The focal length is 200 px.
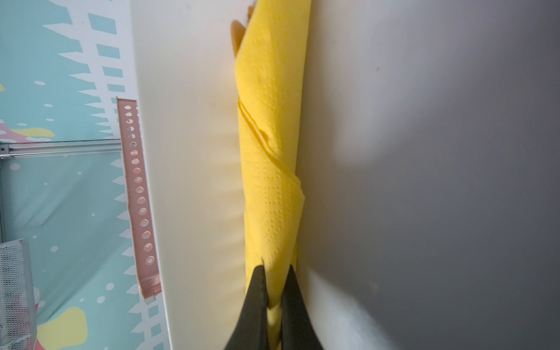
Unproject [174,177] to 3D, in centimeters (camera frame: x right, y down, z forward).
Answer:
(-5.0, 0.5, 9.8)

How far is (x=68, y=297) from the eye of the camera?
593 mm

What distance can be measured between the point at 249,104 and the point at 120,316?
2.970 ft

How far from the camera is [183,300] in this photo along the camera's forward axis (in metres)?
0.11

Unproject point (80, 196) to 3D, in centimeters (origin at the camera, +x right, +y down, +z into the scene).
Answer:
(-64.8, 9.2, 64.8)

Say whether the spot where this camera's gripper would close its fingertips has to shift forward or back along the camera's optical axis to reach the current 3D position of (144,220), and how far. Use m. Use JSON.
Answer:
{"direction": "forward", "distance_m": 0.156}

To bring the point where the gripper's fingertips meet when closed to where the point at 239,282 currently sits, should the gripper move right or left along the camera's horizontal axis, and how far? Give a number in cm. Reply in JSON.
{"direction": "left", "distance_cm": 2.1}

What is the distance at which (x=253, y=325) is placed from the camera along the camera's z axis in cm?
6.1

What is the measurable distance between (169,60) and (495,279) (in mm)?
124

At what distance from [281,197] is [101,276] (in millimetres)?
869

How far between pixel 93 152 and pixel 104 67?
0.46 meters

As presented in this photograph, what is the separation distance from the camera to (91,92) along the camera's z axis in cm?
43.5

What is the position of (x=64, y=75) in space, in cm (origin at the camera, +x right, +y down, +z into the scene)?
(-40.5, -16.4, 37.5)

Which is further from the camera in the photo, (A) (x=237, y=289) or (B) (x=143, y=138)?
(A) (x=237, y=289)

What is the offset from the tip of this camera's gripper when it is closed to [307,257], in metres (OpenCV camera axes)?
(0.018, -0.005, 0.010)

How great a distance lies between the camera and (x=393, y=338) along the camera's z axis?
2.80 inches

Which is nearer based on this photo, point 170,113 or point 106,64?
point 170,113

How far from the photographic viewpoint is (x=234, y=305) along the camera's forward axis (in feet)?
0.41

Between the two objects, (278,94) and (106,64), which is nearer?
(278,94)

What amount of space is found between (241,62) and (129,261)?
0.86m

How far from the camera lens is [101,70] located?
0.38 meters

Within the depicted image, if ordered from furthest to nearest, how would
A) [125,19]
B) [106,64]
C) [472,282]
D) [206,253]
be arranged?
1. [106,64]
2. [125,19]
3. [206,253]
4. [472,282]

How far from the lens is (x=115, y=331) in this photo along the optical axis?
24.98 inches

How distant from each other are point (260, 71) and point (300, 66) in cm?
1.5

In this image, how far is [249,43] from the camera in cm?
6.9

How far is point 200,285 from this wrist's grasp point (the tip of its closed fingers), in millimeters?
49

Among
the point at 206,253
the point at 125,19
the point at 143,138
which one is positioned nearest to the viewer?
the point at 143,138
